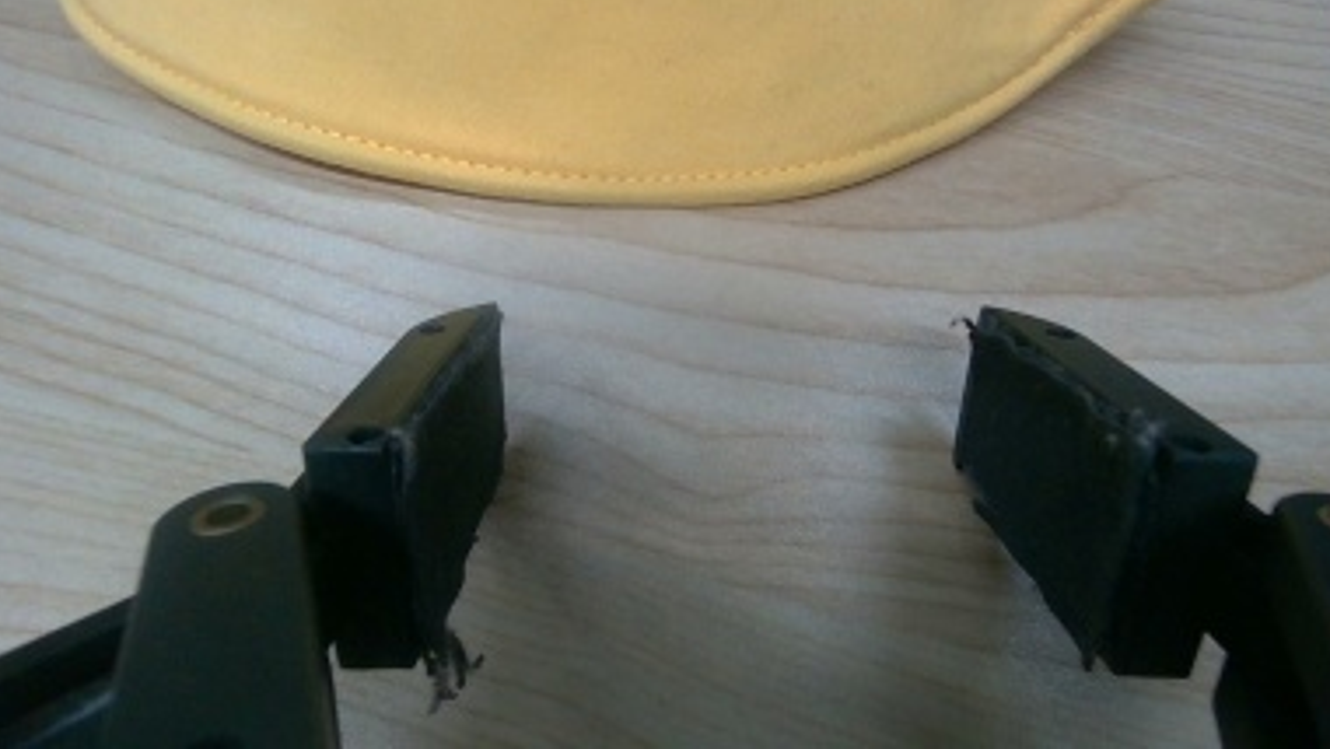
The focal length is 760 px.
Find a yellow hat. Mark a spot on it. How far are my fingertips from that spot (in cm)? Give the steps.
Where the fingertips would meet: at (717, 372), depth: about 11.2 cm
Yellow hat: at (589, 57), depth: about 12.5 cm
Forward = object depth - fingertip depth = 12.5 - 11.2 = 1.3 cm
Right of the fingertips: about -2.0 cm
Down from the fingertips: about -5.1 cm
Total distance = sqrt(forward^2 + right^2 + down^2) = sqrt(1.3^2 + (-2.0)^2 + (-5.1)^2) = 5.6 cm
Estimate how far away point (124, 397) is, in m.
0.11
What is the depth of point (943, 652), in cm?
9.6
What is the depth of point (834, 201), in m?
0.13
